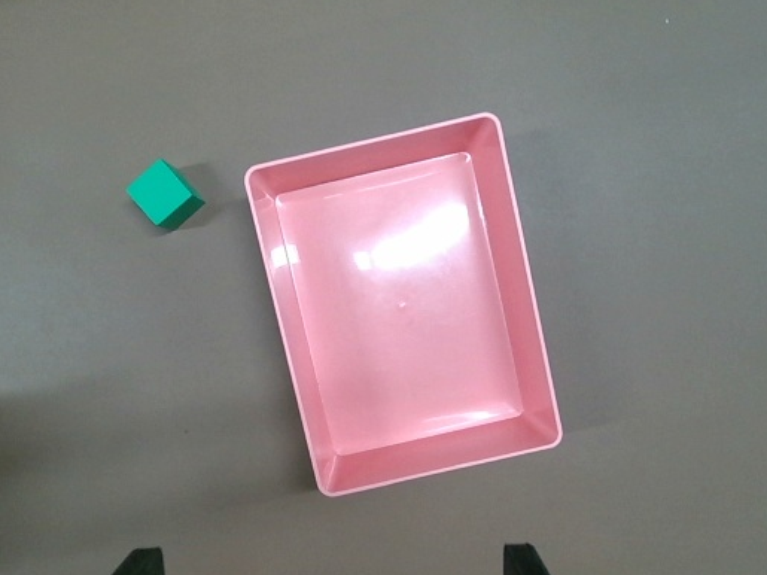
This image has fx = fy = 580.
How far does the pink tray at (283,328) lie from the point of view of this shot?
The pink tray at (283,328) sits about 54.7 cm away.
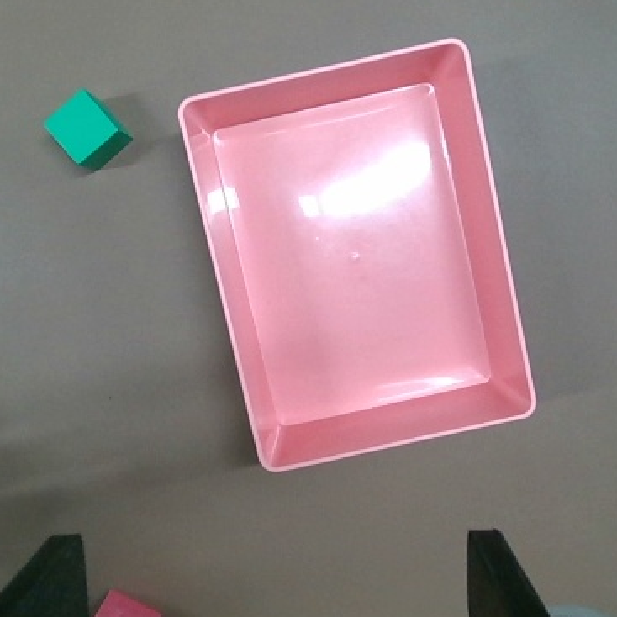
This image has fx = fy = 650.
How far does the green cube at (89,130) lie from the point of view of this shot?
The green cube at (89,130) sits about 57.6 cm away.
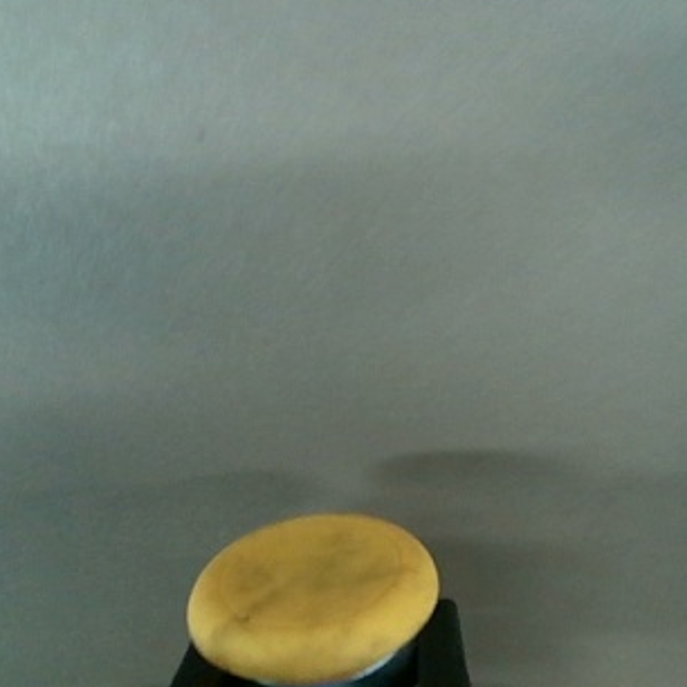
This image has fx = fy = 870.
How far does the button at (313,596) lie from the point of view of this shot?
The button at (313,596) sits about 13.4 cm away.
